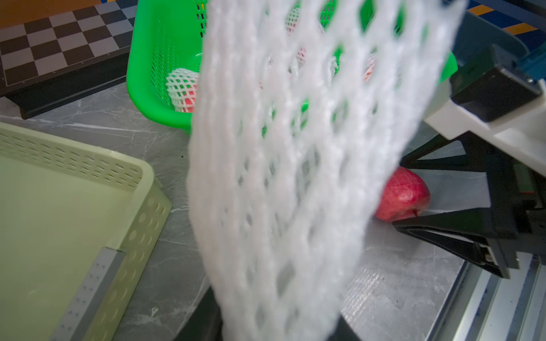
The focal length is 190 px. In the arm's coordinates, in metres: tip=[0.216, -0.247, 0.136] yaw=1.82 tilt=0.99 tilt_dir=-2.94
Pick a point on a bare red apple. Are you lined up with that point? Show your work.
Bare red apple: pixel (406, 194)
Going straight down, the gripper lands at: (258, 280)
Gap right in the image ~ 0.146 m
Gap up in the image ~ 0.069 m
Image right, in the arm's axes = (cos(yaw), sin(yaw)) = (cos(1.82), sin(1.82)) = (-0.247, 0.969)
Image up, in the arm's axes = (-sin(yaw), cos(yaw)) = (-0.969, -0.247)
Move = gap right * image right + gap up * image up = 0.146 * (-0.247, 0.969) + 0.069 * (-0.969, -0.247) = (-0.103, 0.124) m
Target = tip + move = (0.216, -0.247) + (-0.103, 0.124) = (0.113, -0.123) m
Length of the move = sqrt((-0.103)**2 + 0.124**2) = 0.161 m
Lined up (within 0.02 m)? 0.161 >= 0.02, so no
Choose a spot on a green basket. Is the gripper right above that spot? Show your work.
Green basket: pixel (171, 23)
Going straight down, the gripper lands at: (258, 280)
Gap right in the image ~ -0.139 m
Gap up in the image ~ 0.316 m
Image right, in the arm's axes = (cos(yaw), sin(yaw)) = (cos(1.82), sin(1.82)) = (-0.247, 0.969)
Image up, in the arm's axes = (-sin(yaw), cos(yaw)) = (-0.969, -0.247)
Move = gap right * image right + gap up * image up = -0.139 * (-0.247, 0.969) + 0.316 * (-0.969, -0.247) = (-0.272, -0.213) m
Target = tip + move = (0.216, -0.247) + (-0.272, -0.213) = (-0.056, -0.460) m
Length of the move = sqrt((-0.272)**2 + (-0.213)**2) = 0.345 m
Lined up (within 0.02 m)? 0.345 >= 0.02, so no
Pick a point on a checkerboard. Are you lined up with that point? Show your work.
Checkerboard: pixel (48, 46)
Going straight down, the gripper lands at: (258, 280)
Gap right in the image ~ -0.324 m
Gap up in the image ~ 0.289 m
Image right, in the arm's axes = (cos(yaw), sin(yaw)) = (cos(1.82), sin(1.82)) = (-0.247, 0.969)
Image up, in the arm's axes = (-sin(yaw), cos(yaw)) = (-0.969, -0.247)
Move = gap right * image right + gap up * image up = -0.324 * (-0.247, 0.969) + 0.289 * (-0.969, -0.247) = (-0.200, -0.385) m
Target = tip + move = (0.216, -0.247) + (-0.200, -0.385) = (0.016, -0.632) m
Length of the move = sqrt((-0.200)**2 + (-0.385)**2) = 0.434 m
Lined up (within 0.02 m)? 0.434 >= 0.02, so no
